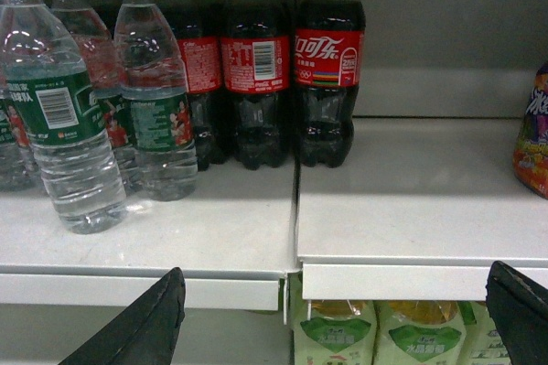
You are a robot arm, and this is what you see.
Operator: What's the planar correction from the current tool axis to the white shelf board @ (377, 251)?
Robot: 5.6 cm to the right, 13.2 cm down.
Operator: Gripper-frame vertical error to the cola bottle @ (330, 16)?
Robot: 4.0 cm up.
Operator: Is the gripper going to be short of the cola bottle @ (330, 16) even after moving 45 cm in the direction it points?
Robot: No.
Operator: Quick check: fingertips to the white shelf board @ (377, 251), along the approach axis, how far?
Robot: 17.5 cm.
